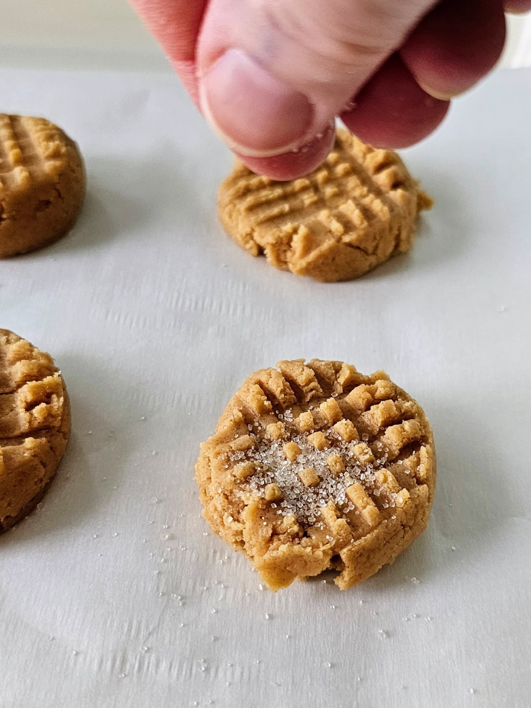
the tan cookie dough at (x=318, y=471) depth (from camera) ... 21.9 cm.
sensor-to-surface at (x=239, y=584) distance ... 21.8 cm.
dist the tan cookie dough at (x=318, y=471) to the surface at (x=239, y=584) ... 2.9 cm.
depth of the surface at (x=363, y=497) ... 21.3 cm.
the surface at (x=437, y=595) or the surface at (x=364, y=309) farther away ... The surface at (x=364, y=309).
the surface at (x=364, y=309)–the surface at (x=437, y=595) distance ... 8.8 cm.
